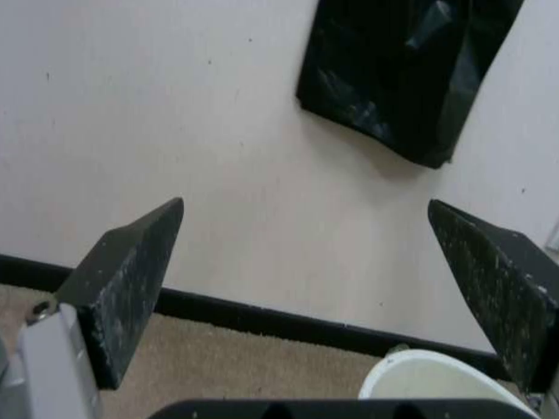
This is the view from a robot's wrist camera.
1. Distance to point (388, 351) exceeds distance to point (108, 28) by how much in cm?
~25.0 cm
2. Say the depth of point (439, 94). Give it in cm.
~45.7 cm
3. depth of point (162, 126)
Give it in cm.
~51.7 cm
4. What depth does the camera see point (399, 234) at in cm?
~59.9 cm
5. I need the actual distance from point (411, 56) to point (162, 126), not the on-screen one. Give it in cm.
~41.3 cm
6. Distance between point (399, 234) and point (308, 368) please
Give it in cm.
~29.4 cm
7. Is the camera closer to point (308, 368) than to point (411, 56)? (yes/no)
no
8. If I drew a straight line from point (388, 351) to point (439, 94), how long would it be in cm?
~46.3 cm
